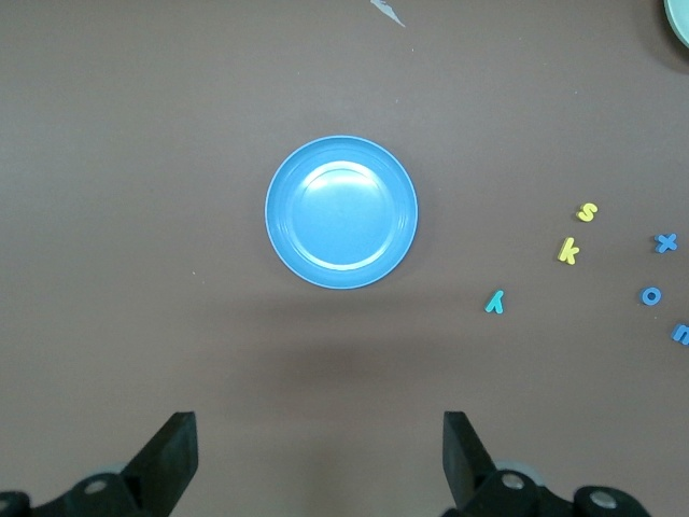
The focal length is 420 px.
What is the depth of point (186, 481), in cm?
14.0
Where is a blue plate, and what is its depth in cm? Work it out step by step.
Location: (340, 201)
Opposite edges: (265, 212), (417, 212)
Apparent size = 417 - 265 = 152 px
Actual size ≈ 19.7 cm
Depth = focal length * actual size / apparent size = 420 * 19.7 / 152 = 54.4 cm
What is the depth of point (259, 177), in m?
0.56
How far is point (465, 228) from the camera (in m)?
0.56
